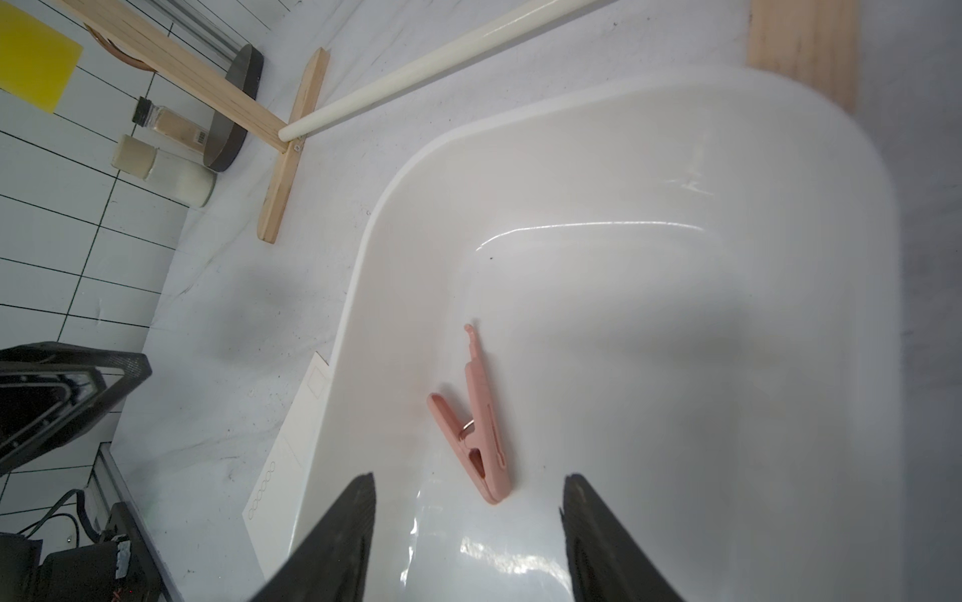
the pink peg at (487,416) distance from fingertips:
6.5 centimetres
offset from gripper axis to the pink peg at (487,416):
0.8 centimetres to the right, 2.9 centimetres down
